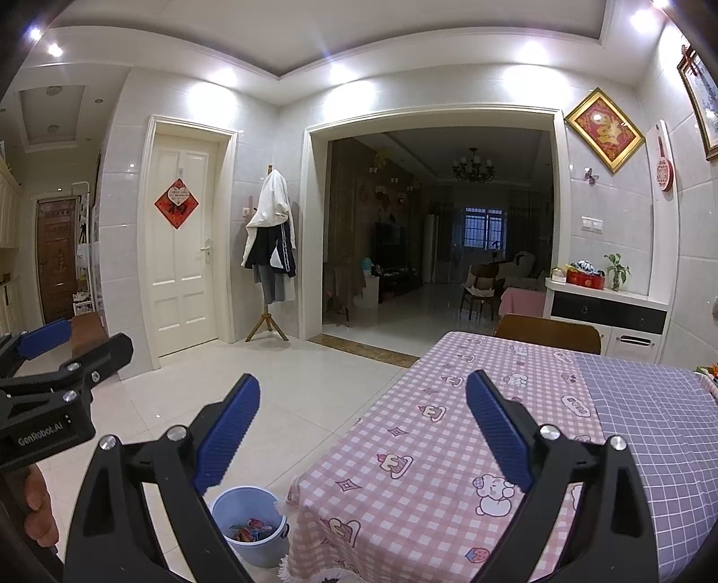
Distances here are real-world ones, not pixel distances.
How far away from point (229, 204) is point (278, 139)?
3.047ft

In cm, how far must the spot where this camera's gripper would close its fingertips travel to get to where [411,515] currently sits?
25.9

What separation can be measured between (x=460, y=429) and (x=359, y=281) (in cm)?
296.9

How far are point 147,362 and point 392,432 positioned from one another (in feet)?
7.72

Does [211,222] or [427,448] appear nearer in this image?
[427,448]

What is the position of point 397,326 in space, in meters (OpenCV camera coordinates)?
(0.451, 0.321, 3.442)

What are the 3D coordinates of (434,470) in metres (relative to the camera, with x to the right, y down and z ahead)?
(0.103, 0.239, 0.329)

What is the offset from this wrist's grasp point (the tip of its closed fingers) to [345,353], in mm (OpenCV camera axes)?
(-143, 454, 2407)

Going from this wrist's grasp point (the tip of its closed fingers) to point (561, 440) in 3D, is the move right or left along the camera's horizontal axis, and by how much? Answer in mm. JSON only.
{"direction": "right", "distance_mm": 67}

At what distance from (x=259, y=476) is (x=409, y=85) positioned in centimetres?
284.2

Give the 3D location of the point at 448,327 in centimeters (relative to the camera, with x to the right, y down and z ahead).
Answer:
(112.8, 34.4, 346.3)

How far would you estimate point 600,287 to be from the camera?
1198mm

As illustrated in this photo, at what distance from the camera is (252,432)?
4.386 feet

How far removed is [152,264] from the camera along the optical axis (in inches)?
76.10

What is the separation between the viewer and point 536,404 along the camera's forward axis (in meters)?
0.47

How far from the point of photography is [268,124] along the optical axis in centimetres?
242.5

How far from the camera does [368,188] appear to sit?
400.6 cm

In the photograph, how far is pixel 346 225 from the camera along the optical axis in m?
3.66

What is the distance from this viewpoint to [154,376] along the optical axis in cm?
171.0

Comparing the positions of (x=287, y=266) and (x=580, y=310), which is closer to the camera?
(x=580, y=310)

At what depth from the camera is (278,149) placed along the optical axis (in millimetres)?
2552

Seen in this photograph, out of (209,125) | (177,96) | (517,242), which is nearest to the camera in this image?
(177,96)

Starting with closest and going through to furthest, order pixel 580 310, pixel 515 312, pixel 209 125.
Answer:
pixel 580 310
pixel 209 125
pixel 515 312

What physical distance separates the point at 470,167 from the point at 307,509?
202.00 inches

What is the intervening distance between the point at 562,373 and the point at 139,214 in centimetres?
263.1

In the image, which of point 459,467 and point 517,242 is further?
point 517,242

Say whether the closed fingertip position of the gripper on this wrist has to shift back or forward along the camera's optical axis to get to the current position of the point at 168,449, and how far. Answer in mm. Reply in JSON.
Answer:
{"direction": "back", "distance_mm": 65}
